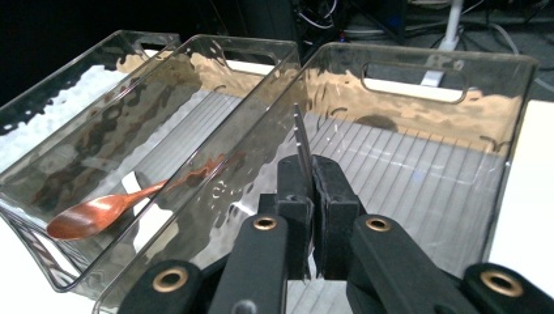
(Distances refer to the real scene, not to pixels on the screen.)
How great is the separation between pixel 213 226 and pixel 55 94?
355mm

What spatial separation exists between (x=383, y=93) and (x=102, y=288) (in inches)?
10.50

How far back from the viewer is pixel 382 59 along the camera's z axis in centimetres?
24.3

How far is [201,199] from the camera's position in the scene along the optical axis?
0.619 ft

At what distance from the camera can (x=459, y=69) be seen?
0.211 metres

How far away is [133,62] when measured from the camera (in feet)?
1.555

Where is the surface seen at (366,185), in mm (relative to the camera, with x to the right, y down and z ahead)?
(76, 24, 242)

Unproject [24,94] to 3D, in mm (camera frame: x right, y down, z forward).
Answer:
(-333, -82, 372)

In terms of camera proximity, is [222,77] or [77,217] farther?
[222,77]

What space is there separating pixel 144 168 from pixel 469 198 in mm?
321

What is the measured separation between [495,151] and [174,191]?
0.829 ft

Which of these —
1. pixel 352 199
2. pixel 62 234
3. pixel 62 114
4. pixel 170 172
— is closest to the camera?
pixel 352 199

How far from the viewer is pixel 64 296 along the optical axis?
24.5 centimetres

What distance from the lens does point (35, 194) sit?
0.279 m

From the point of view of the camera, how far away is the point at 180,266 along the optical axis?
59mm

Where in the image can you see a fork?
(301,140)

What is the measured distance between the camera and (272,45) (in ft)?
0.966
